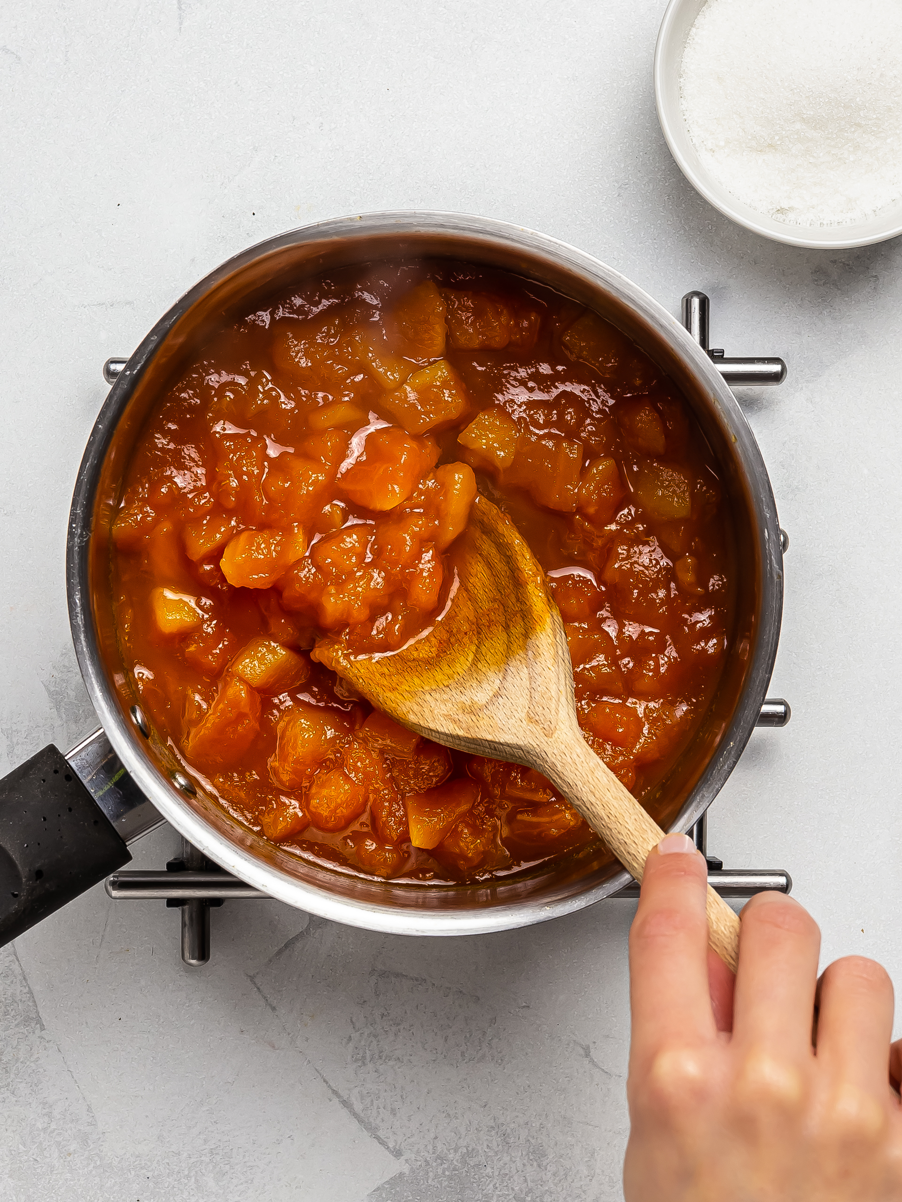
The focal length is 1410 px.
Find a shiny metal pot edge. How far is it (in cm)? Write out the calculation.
Position in the image: (241, 855)
Edges: (174, 825), (686, 332)
Apparent span = √((686 - 174)² + (825 - 332)²) = 711 px
Physical span ≈ 17.2 cm
Depth = focal length · physical span / apparent span = 1410 · 17.2 / 711 = 34.1 cm
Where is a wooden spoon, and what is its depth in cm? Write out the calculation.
Position in the image: (509, 691)
Edges: (444, 612), (733, 969)
Apparent span = √((733 - 444)² + (969 - 612)²) = 459 px
Physical span ≈ 11.3 cm
Depth = focal length · physical span / apparent span = 1410 · 11.3 / 459 = 34.7 cm
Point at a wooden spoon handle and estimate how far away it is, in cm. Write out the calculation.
Position in the image: (627, 825)
Edges: (552, 743), (737, 962)
Apparent span = √((737 - 552)² + (962 - 743)²) = 287 px
Physical span ≈ 6.6 cm
Depth = focal length · physical span / apparent span = 1410 · 6.6 / 287 = 32.4 cm
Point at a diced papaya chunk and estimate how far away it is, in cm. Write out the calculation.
Position in the image: (385, 470)
Edges: (349, 500), (419, 440)
Apparent span = √((419 - 349)² + (500 - 440)²) = 92 px
Physical span ≈ 2.3 cm
Depth = focal length · physical span / apparent span = 1410 · 2.3 / 92 = 35.2 cm
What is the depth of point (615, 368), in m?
0.362
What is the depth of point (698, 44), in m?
0.393
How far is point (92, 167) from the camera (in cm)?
40.2
